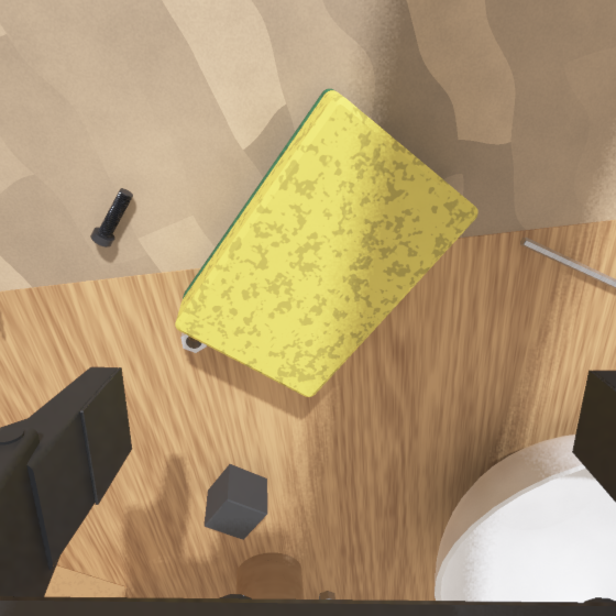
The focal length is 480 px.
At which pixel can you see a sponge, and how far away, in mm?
(322, 249), 160 mm

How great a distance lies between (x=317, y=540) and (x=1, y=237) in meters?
0.225

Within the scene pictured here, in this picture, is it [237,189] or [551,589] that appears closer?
[237,189]

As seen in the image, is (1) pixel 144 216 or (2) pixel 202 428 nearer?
(1) pixel 144 216

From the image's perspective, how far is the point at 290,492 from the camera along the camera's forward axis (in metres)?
0.255

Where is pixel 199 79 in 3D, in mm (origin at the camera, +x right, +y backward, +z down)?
(-35, -155, -74)

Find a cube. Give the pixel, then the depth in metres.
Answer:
(237, 502), 0.224 metres

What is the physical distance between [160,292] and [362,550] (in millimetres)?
202

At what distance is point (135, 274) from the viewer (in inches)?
7.33

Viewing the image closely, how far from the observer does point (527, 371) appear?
228mm

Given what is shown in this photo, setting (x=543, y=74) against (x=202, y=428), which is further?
(x=202, y=428)

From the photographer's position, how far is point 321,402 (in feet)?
0.742

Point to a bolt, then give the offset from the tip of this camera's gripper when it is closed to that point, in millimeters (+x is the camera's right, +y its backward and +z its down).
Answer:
(111, 219), offset (-80, -54, -56)

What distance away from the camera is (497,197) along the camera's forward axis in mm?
184

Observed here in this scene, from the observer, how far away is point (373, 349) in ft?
0.700

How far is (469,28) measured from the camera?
15.4cm

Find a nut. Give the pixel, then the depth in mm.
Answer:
(191, 344), 201 mm

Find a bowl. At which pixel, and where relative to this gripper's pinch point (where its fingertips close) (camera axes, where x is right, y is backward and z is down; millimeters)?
(530, 532), offset (122, -171, 110)

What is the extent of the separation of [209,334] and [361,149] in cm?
8.2

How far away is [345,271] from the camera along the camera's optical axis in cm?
16.4

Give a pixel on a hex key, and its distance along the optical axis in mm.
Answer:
(568,262), 196 mm

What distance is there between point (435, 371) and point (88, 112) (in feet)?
0.571

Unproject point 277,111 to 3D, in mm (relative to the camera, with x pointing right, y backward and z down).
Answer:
(-10, -162, -66)
